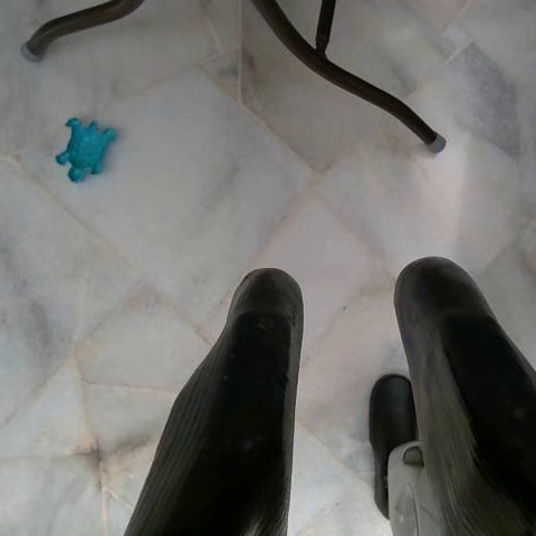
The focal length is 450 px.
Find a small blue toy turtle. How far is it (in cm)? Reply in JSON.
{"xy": [85, 149], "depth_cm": 66.1}
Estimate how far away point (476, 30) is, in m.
0.737
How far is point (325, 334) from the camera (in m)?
0.662
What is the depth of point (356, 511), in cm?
63.8
